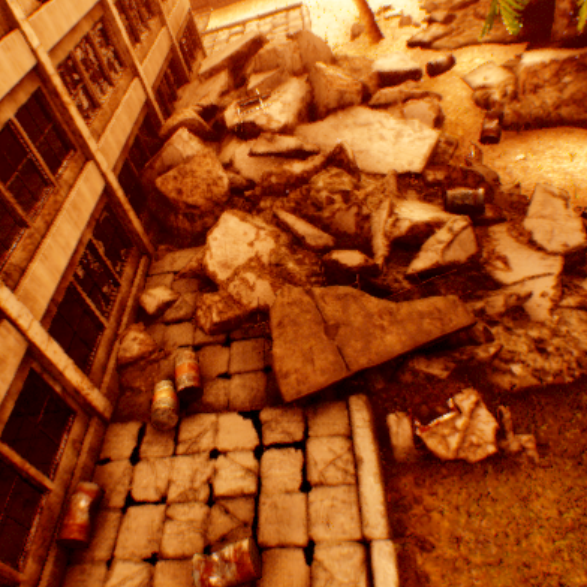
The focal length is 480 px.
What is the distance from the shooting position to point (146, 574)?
764cm

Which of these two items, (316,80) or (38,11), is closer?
(38,11)

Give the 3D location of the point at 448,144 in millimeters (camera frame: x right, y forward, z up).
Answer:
(4483, 14436, 4423)

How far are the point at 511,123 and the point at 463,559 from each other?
40.1 feet

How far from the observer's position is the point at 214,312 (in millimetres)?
10779

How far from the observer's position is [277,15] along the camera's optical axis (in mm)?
26460

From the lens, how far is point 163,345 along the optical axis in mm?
11105

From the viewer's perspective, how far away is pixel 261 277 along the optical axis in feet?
36.0

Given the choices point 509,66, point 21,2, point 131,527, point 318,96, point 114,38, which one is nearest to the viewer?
point 131,527

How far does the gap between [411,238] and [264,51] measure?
9.24 meters

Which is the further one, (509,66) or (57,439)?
(509,66)

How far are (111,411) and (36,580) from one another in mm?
3238

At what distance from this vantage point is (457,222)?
33.4 ft

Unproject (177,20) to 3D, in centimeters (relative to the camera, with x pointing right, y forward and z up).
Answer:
(-497, 1940, 1165)

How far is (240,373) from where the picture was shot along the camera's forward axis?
10151 millimetres

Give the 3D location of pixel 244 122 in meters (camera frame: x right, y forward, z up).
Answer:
(-1.53, 14.29, 5.26)

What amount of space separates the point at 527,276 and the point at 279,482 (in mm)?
6433

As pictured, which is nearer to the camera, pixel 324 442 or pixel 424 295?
pixel 324 442

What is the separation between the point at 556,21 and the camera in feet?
47.2

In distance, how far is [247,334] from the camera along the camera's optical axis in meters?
10.8

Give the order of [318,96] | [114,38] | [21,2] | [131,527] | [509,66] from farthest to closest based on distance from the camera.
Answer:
[509,66]
[318,96]
[114,38]
[21,2]
[131,527]

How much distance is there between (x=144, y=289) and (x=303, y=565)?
7.12 meters

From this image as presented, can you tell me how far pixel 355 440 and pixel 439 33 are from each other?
648 inches
